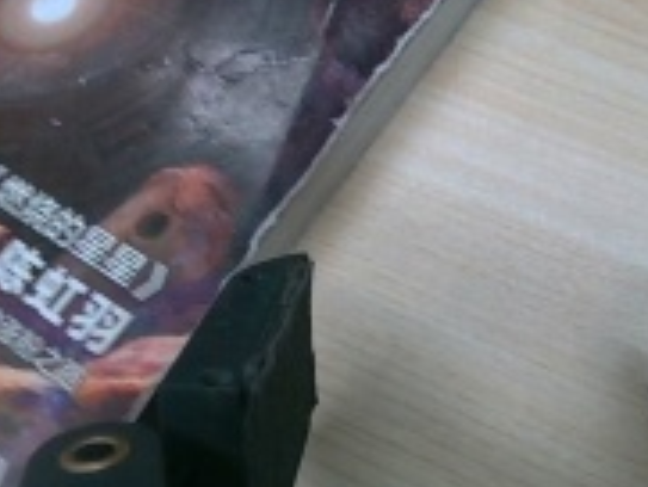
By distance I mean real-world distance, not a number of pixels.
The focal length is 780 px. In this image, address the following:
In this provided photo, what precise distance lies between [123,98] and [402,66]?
51mm

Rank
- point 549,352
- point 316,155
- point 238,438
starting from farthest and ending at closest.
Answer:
point 316,155, point 549,352, point 238,438

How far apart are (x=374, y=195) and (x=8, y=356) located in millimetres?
62

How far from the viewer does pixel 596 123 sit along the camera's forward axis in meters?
0.126

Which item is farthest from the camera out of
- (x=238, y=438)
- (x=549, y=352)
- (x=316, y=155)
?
(x=316, y=155)

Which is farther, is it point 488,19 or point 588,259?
point 488,19

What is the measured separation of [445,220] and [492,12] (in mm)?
44

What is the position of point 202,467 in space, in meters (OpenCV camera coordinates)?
(-0.011, 0.020, 0.071)

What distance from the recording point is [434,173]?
0.128m

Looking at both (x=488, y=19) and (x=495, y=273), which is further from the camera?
(x=488, y=19)

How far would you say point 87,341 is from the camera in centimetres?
12.3

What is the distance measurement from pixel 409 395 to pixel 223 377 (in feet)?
0.163

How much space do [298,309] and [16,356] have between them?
0.193 ft

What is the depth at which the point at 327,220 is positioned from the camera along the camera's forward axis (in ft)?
0.427

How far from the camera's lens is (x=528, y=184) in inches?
4.86

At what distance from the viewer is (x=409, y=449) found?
11.2 centimetres

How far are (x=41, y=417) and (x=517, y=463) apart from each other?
0.069 meters

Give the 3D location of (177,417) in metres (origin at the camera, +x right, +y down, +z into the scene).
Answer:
(-0.013, 0.015, 0.071)

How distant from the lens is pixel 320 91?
0.455 ft

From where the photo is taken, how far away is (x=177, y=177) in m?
0.135

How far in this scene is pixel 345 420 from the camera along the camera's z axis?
11.6 centimetres

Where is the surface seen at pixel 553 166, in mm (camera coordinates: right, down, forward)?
(38, -13, 124)
